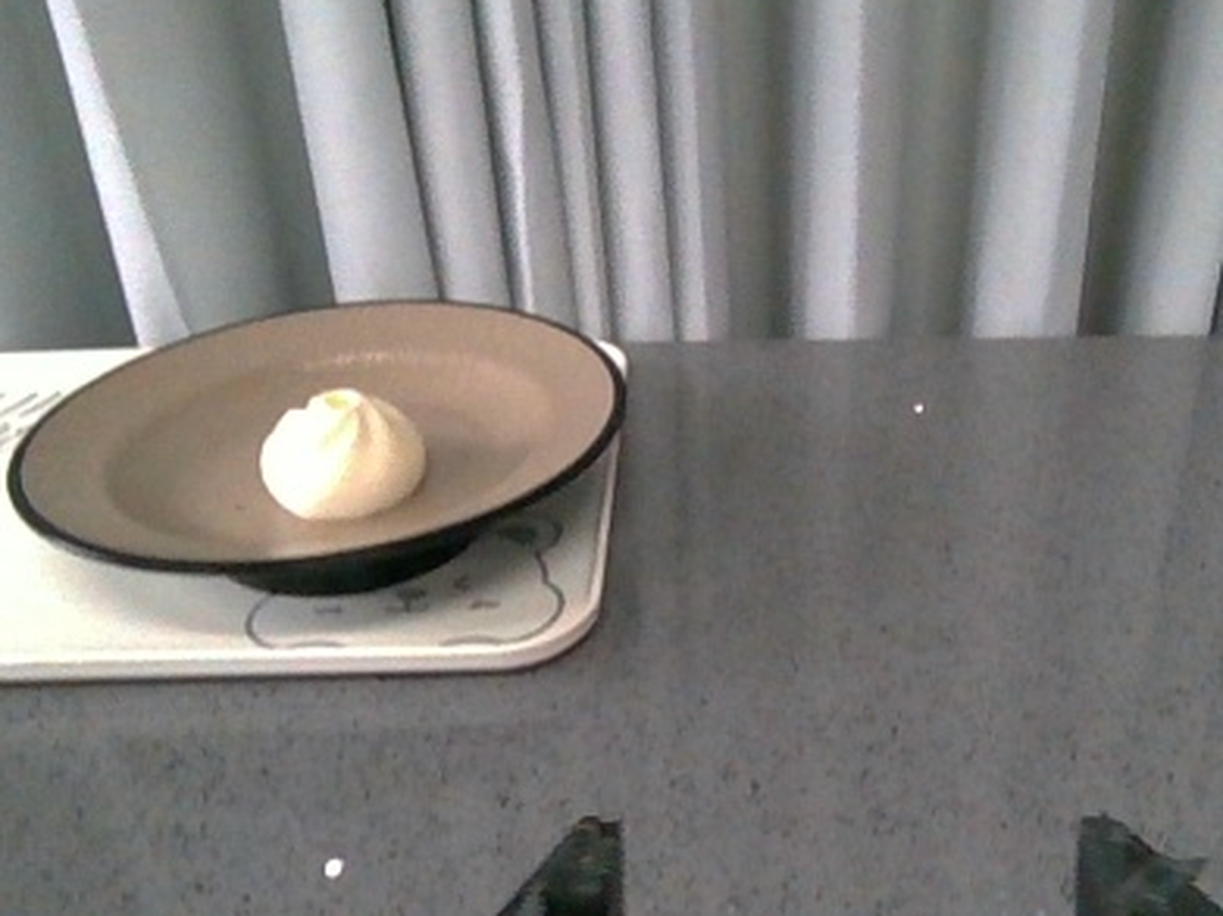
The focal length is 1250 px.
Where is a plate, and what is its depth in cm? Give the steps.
Pixel: (139, 473)
Opposite edges: (9, 486), (622, 418)
Span in pixels = √((622 − 9)² + (486 − 418)²) = 617 px
Actual span ≈ 21.9 cm
Depth = focal length × actual span / span in pixels = 1250 × 21.9 / 617 = 44.4 cm
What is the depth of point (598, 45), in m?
0.587
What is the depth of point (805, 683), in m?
0.417
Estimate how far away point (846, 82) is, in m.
0.605
